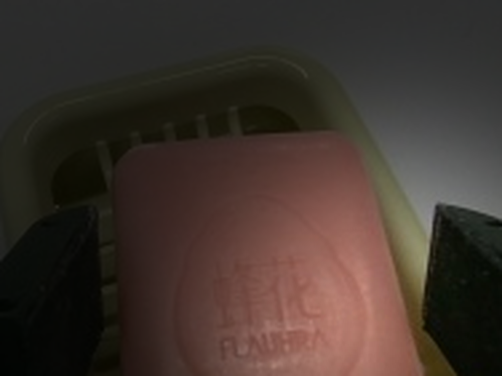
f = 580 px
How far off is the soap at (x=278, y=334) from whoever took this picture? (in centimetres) 7cm.
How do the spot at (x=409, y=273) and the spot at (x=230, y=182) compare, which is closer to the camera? The spot at (x=230, y=182) is the nearer one.
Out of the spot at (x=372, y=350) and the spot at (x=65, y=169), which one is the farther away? The spot at (x=65, y=169), I'd say.
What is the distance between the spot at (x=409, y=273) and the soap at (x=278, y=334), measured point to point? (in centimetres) Around 4cm.
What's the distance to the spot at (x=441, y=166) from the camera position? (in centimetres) The depth is 17cm.
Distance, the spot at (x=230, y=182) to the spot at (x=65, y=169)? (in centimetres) ~7cm
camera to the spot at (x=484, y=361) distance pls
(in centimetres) Close to 8cm.
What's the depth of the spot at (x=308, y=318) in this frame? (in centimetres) It's 7cm away.
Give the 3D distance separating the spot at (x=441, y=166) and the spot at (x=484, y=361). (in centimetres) The distance is about 10cm.
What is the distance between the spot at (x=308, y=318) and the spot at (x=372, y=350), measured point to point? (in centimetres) My estimate is 1cm.
